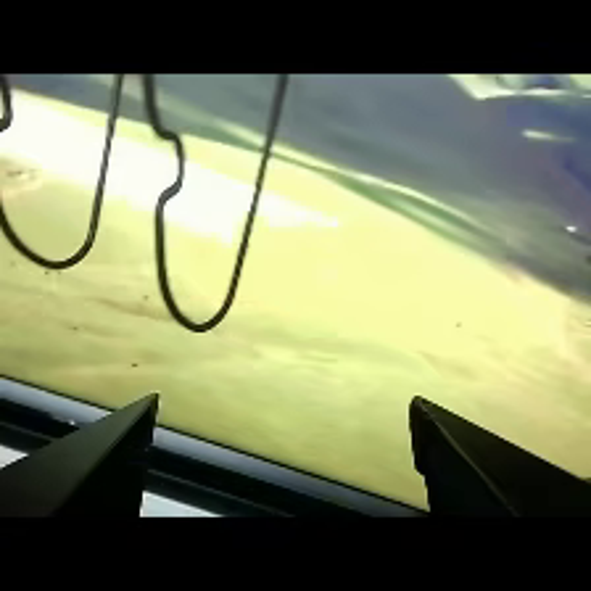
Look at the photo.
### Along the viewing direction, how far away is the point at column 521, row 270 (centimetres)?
Around 32.7 centimetres.

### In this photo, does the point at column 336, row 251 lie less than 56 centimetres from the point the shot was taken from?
yes

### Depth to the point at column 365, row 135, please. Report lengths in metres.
Somewhere near 0.322 metres.

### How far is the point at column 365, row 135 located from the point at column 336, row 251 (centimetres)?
The distance is about 6.1 centimetres.

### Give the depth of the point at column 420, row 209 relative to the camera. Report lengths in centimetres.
Roughly 32.3 centimetres from the viewpoint.

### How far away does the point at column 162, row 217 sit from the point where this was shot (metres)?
0.333 metres from the camera.

